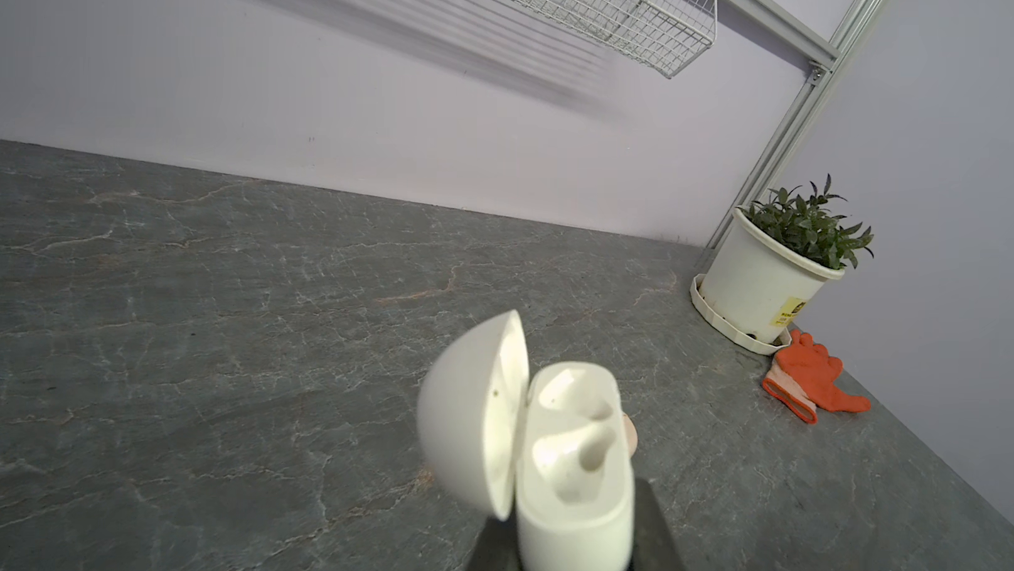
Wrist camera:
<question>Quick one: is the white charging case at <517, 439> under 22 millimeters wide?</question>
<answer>no</answer>
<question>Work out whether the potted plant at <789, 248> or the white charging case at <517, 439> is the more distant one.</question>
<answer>the potted plant</answer>
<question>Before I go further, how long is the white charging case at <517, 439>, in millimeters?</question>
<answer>47 millimeters</answer>
